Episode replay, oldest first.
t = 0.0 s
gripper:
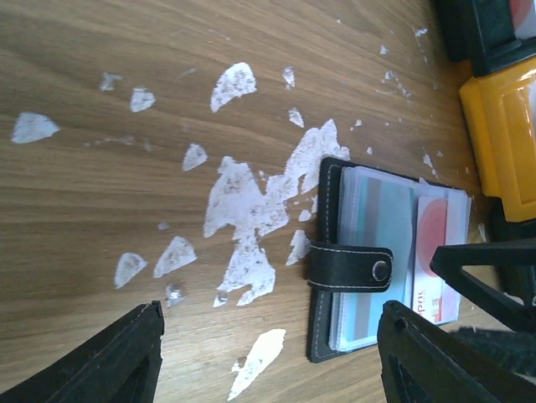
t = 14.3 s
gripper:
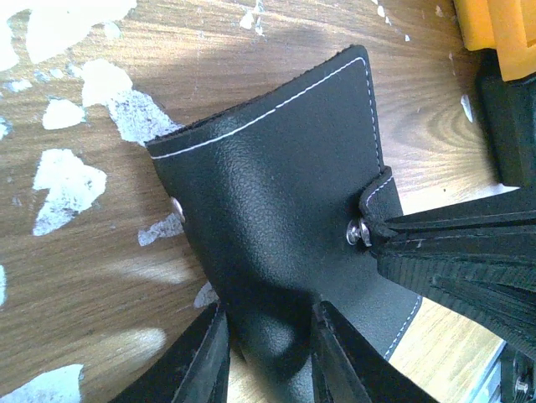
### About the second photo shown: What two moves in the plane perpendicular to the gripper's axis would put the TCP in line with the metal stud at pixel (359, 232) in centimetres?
right by 2.8 / up by 1.9

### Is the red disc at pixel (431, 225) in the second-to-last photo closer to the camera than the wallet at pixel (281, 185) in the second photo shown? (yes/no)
no

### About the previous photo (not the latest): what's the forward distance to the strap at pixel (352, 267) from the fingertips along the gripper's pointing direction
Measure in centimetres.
5.4

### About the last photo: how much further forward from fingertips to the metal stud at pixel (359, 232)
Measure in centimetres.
1.8

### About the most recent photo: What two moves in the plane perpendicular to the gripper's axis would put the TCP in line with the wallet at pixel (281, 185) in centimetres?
right by 0.3 / up by 4.1

